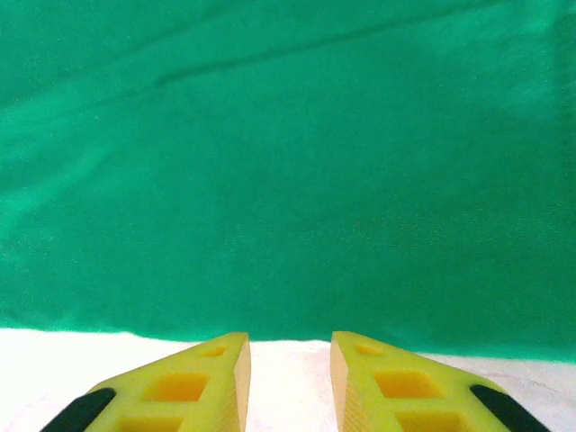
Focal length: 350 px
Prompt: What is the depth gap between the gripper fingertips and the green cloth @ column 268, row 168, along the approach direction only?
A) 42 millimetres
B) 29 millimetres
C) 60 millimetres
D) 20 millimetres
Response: C

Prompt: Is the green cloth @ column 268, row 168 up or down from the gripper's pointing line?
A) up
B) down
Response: A

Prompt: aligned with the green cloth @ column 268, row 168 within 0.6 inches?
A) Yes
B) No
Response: B

